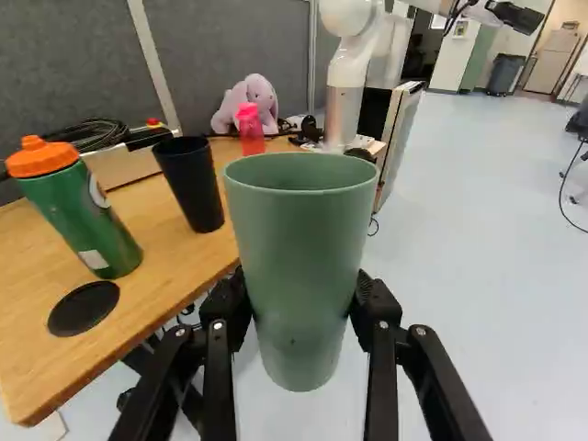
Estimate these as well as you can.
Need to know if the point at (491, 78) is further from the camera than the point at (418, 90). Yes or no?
Yes.
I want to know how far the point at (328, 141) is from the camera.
2.5 feet.
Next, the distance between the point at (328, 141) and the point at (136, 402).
2.6 feet.
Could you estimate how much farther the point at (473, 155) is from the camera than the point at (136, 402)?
7.8 feet.
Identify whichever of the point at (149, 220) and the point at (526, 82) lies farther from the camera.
The point at (526, 82).
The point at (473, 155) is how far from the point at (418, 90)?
5.7 feet.
